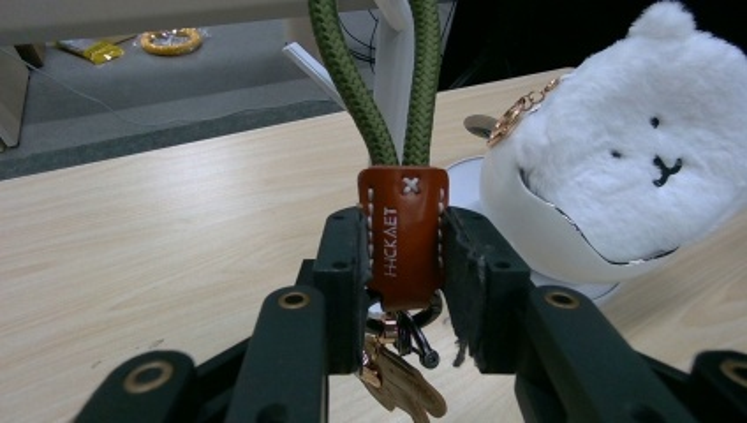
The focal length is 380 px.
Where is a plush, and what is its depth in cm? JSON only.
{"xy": [629, 145], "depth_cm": 22.2}
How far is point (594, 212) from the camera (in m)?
0.22
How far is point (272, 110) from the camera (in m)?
1.38
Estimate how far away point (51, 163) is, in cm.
109.2
